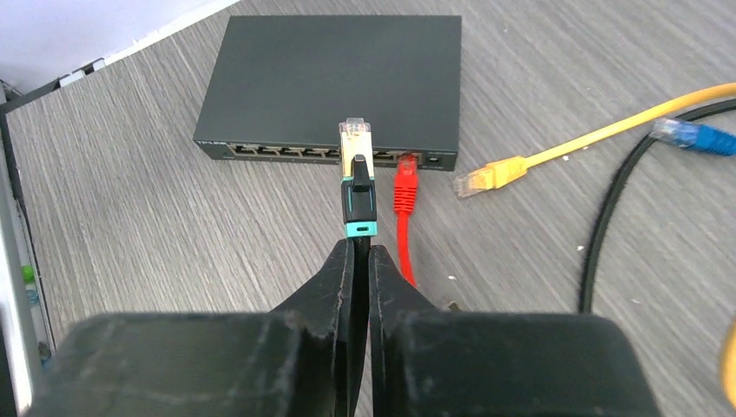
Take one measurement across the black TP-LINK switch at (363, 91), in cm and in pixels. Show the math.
Actual span ≈ 15.6 cm
Endpoints: (208, 88), (458, 93)
Span in the image = √((458 - 208)² + (93 - 88)²) = 250 px
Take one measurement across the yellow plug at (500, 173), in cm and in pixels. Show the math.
Actual span ≈ 4.5 cm
Endpoints: (454, 186), (526, 166)
Span in the image = √((526 - 454)² + (186 - 166)²) = 75 px
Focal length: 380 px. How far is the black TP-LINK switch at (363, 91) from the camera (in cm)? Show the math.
Depth = focal length · actual span / span in the image = 380 · 15.6 / 250 = 23.7 cm
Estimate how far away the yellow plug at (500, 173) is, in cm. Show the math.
Depth = focal length · actual span / span in the image = 380 · 4.5 / 75 = 22.8 cm
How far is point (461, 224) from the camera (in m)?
0.22
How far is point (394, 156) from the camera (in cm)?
22.0
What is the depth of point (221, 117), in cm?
22.9
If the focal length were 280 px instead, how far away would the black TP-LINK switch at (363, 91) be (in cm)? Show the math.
Depth = focal length · actual span / span in the image = 280 · 15.6 / 250 = 17.5 cm
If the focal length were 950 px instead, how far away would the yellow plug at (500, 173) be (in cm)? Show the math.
Depth = focal length · actual span / span in the image = 950 · 4.5 / 75 = 57.0 cm
